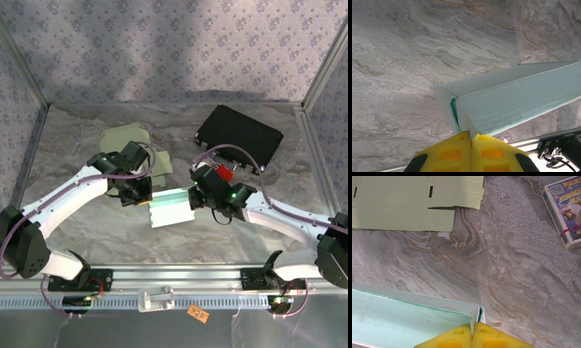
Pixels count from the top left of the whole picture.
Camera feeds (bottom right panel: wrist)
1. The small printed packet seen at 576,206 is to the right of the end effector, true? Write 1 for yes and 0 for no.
1
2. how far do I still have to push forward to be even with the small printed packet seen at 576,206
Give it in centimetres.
14.0
